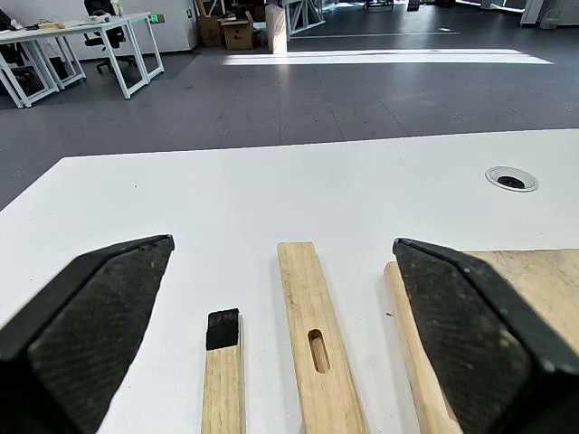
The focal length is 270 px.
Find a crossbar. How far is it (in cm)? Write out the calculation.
Location: (222, 380)
Endpoints: (204, 371), (243, 371)
Size in pixels = 243 - 204 = 39 px
Physical size ≈ 2.8 cm
Distance from the camera = focal length × physical size / size in pixels = 270 × 2.8 / 39 = 19.4 cm
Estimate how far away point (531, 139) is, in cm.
43.1
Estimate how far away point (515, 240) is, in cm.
28.2
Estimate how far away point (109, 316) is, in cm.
6.6
